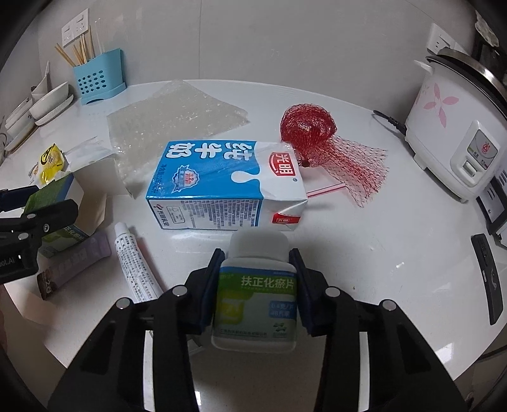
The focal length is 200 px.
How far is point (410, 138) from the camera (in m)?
0.263
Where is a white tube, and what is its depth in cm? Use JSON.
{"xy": [135, 263], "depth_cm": 10.8}
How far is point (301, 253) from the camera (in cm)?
14.3
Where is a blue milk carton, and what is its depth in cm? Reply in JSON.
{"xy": [222, 187], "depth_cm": 12.3}
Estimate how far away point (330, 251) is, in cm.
14.5
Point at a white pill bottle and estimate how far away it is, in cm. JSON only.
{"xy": [256, 304], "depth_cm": 8.0}
